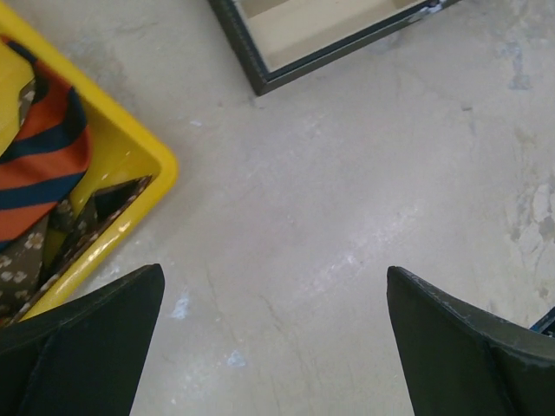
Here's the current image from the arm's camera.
How far back from the lens is point column 310, row 191 in inches? Just the number.

14.0

How far back from the lens is point column 205, row 248 in inches? Just the number.

13.3

How far back from the lens is point column 533, row 70 in inches? Just the number.

16.1

How far back from the lens is point column 323, row 152 in inches? Just the number.

14.1

How far back from the lens is point column 76, row 118 in inches? Just the number.

10.6

How far back from the lens is point column 87, row 391 in inches? Just the number.

3.7

I want to know how far point column 76, row 118 is from point column 48, row 114. Report lengths in inches. Just the number.

1.6

